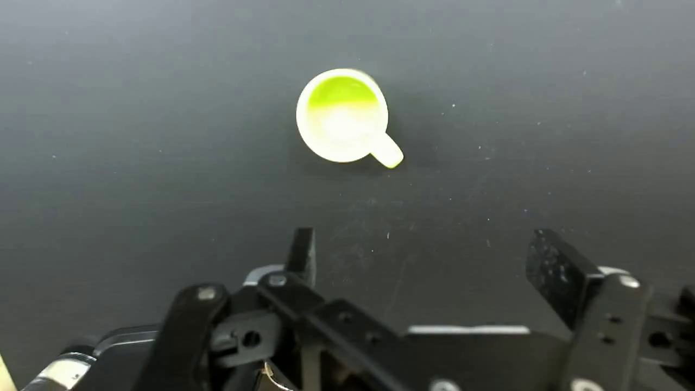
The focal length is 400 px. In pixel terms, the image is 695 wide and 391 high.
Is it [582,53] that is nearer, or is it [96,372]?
[582,53]

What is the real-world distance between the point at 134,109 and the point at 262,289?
451 millimetres

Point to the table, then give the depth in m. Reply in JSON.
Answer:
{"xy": [162, 218], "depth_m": 0.522}

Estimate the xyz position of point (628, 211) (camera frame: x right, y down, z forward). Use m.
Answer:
(0.348, 0.018, 0.497)

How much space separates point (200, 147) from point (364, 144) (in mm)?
221

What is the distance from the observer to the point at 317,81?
365mm

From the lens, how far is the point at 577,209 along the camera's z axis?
0.499 meters

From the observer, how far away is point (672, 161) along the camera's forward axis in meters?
0.473

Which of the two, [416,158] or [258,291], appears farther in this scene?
[416,158]

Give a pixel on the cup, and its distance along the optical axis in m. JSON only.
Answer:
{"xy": [342, 115], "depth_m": 0.464}

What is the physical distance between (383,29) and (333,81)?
0.302 feet

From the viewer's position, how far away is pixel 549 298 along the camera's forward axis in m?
0.145

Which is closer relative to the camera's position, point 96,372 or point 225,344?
point 225,344

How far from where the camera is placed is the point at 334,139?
0.460 meters

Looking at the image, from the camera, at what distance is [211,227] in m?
0.525

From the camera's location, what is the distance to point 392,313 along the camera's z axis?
561 millimetres

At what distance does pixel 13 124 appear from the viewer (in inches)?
19.16

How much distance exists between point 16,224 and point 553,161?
696mm

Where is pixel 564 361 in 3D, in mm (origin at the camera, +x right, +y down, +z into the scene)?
(42, 32, 79)
